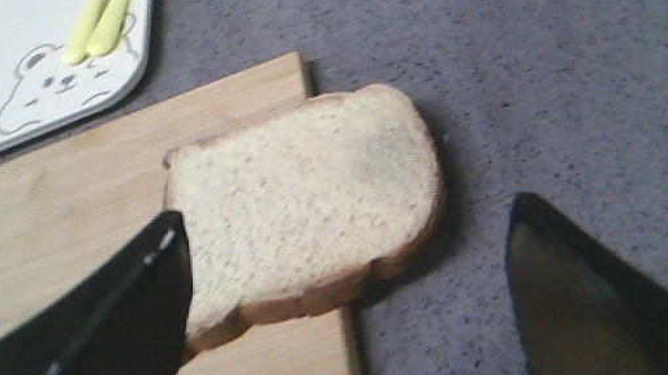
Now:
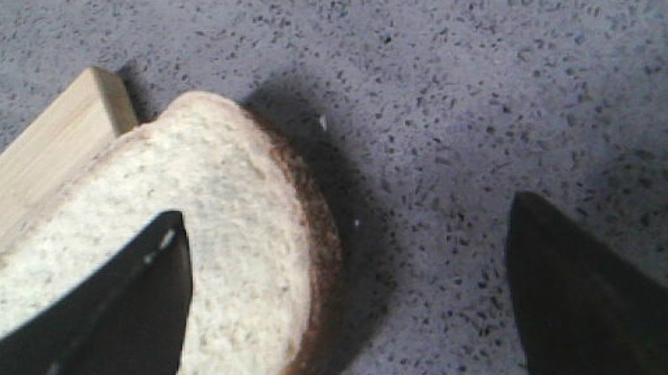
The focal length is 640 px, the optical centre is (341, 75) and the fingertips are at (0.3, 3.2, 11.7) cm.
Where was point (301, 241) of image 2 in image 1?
[432, 184]
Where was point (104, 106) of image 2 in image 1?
[301, 77]
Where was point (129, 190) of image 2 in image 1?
[322, 126]
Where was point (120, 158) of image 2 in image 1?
[320, 106]
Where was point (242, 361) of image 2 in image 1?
[376, 235]
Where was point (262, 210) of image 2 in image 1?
[410, 161]
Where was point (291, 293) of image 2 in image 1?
[418, 208]
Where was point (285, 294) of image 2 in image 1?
[414, 208]
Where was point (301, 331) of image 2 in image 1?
[419, 228]
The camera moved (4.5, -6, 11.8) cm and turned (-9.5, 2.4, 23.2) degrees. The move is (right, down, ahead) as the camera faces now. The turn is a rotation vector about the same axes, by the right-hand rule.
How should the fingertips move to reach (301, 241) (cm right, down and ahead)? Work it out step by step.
In image 1: (432, 184)
Lens distortion: small
With the camera's turn undone = (432, 184) rotated by (9.5, -2.4, -23.2) degrees = (419, 41)
Shift in y = 41 − 241 = -200 px
Pixels from centre = 41 − 75 = -34 px
Depth = (focal length × move down − pixels from centre × move ahead) / shift = (640 × (-6) − (-34) × 11.8) / (-200) = (-3840 − (-401.2)) / (-200) = -3438.8 / (-200) = 17.2 cm
Right of the camera = (x − centre x) × depth / focal length = (301 − 341) × 17.2 / 640 = -1.1 cm
Down from the camera = (y − centre y) × depth / focal length = (241 − 75) × 17.2 / 640 = 4.5 cm
From the fingertips = (right, down, depth) − fingertips = (-1.1, 4.5, 17.2) − (0.3, 3.2, 11.7) = (-1.4, 1.3, 5.5) cm
Between the fingers? no
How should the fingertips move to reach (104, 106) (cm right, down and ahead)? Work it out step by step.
In image 1: (301, 77)
Lens distortion: small
With the camera's turn undone = (301, 77) rotated by (9.5, -2.4, -23.2) degrees = (257, -6)
Shift in x = 257 − 104 = 153 px
Pixels from centre = 257 − 341 = -84 px
Depth = (focal length × move right − pixels from centre × move ahead) / shift = (640 × 4.5 − (-84) × 11.8) / 153 = (2880 − (-991.2)) / 153 = 3871.2 / 153 = 25.3 cm
Right of the camera = (x − centre x) × depth / focal length = (104 − 341) × 25.3 / 640 = -9.4 cm
Down from the camera = (y − centre y) × depth / focal length = (106 − 75) × 25.3 / 640 = 1.2 cm
From the fingertips = (right, down, depth) − fingertips = (-9.4, 1.2, 25.3) − (0.3, 3.2, 11.7) = (-9.7, -2.0, 13.6) cm
Between the fingers? no
